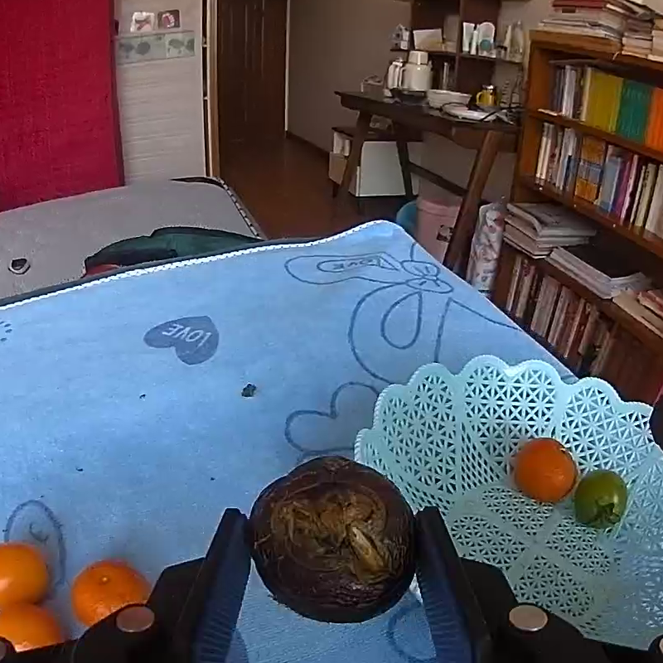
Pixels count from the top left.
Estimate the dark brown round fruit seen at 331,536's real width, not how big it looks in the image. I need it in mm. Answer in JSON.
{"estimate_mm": 38}
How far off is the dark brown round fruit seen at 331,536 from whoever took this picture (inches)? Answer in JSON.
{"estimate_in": 4.3}
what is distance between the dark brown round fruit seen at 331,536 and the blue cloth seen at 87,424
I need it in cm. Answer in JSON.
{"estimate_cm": 28.1}
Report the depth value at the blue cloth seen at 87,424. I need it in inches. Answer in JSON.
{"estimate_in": 13.0}
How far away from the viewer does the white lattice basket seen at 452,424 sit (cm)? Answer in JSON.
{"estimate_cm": 30.4}
